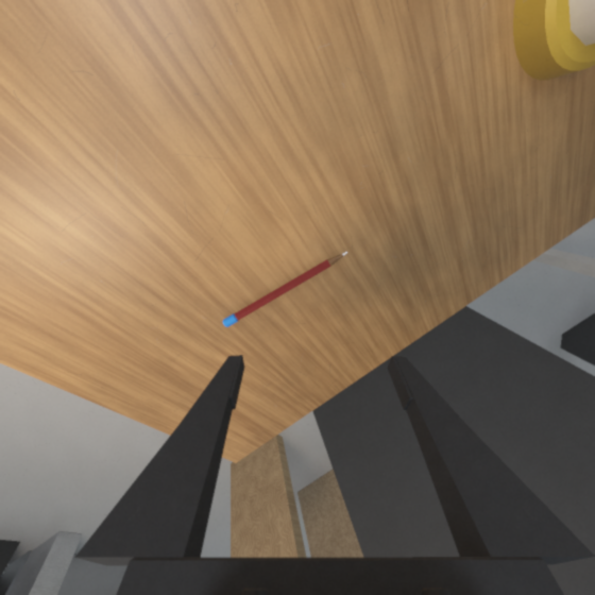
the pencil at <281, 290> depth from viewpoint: 17.7 centimetres
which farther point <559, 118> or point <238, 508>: point <238, 508>
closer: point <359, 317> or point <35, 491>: point <359, 317>
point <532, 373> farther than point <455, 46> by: 31.8 centimetres
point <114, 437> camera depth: 117.0 centimetres
